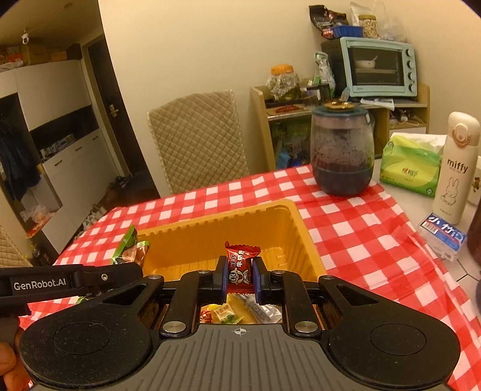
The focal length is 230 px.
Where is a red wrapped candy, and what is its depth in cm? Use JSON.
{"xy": [240, 265], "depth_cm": 12.8}
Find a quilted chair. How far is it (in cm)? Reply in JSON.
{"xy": [198, 138], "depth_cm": 104.0}
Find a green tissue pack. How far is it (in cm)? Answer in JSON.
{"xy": [409, 165], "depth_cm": 35.2}
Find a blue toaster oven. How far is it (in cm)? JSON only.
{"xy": [379, 66], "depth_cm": 78.3}
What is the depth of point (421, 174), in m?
0.334
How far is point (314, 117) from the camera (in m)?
0.364
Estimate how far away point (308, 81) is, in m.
1.073
